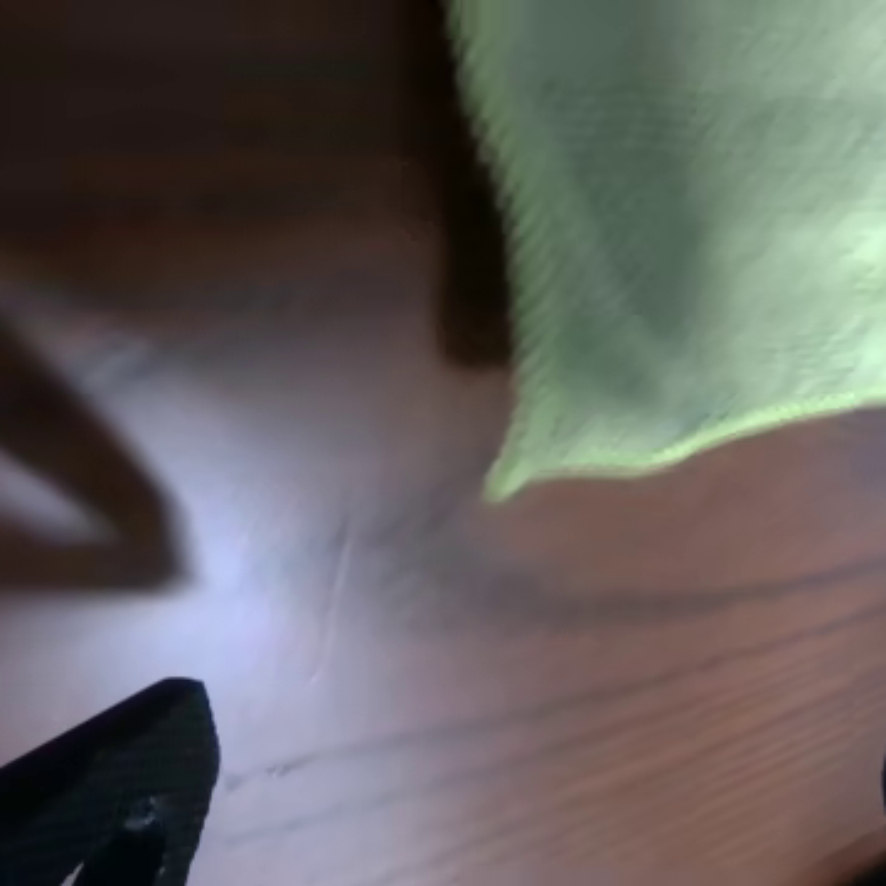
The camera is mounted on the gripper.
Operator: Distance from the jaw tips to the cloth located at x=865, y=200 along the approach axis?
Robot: Approx. 6.4 centimeters.
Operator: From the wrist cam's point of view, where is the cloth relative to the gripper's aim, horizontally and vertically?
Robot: 5.3 centimeters to the right, 5.1 centimeters up.
